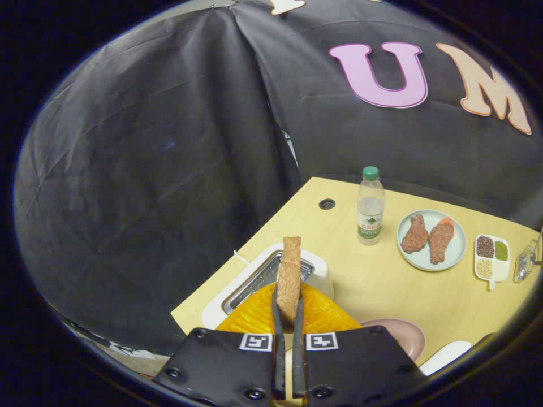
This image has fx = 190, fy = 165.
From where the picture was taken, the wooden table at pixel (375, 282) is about 13.0in away.
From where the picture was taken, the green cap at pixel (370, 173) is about 11.9in away.
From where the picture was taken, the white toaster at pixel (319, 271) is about 9.5in away.
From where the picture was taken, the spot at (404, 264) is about 13.2in away.
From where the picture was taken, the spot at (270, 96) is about 26.0in away.
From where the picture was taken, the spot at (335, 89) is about 19.0in away.
